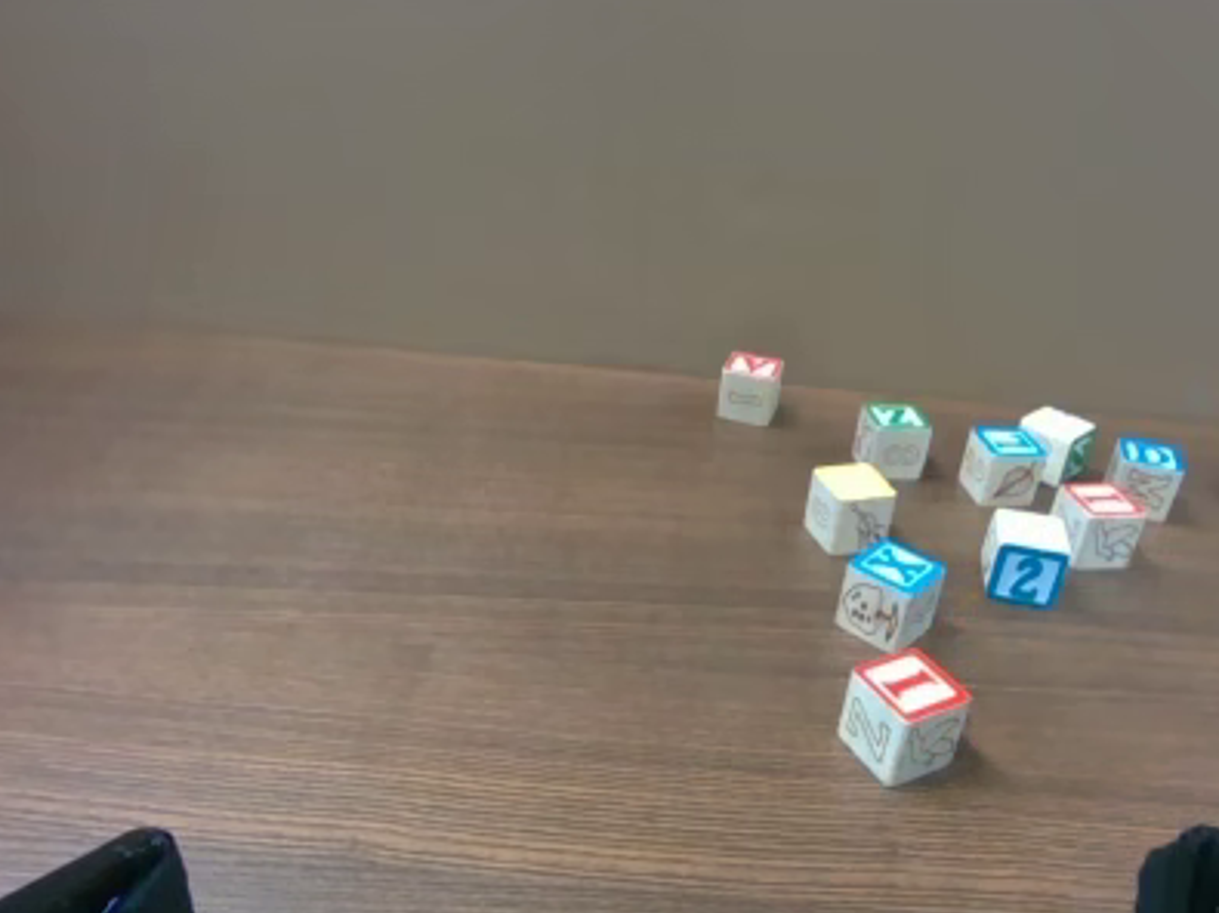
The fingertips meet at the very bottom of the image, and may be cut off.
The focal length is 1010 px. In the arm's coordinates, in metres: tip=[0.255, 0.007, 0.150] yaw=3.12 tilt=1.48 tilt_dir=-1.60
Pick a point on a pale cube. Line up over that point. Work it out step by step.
Pale cube: pixel (905, 714)
Where the gripper would land: below the image
Gap right in the image ≈ 0.087 m
Gap up in the image ≈ 0.183 m
Image right, in the arm's axes = (cos(yaw), sin(yaw)) = (cos(3.12), sin(3.12)) = (-1.000, 0.022)
Image up, in the arm's axes = (-sin(yaw), cos(yaw)) = (-0.022, -1.000)
Move = gap right * image right + gap up * image up = 0.087 * (-1.000, 0.022) + 0.183 * (-0.022, -1.000) = (-0.091, -0.181) m
New position = tip + move = (0.255, 0.007) + (-0.091, -0.181) = (0.164, -0.174) m
Distance to move = sqrt((-0.091)^2 + (-0.181)^2) = 0.203 m
Already lined up (within 0.02 m)? 0.203 >= 0.02, so no
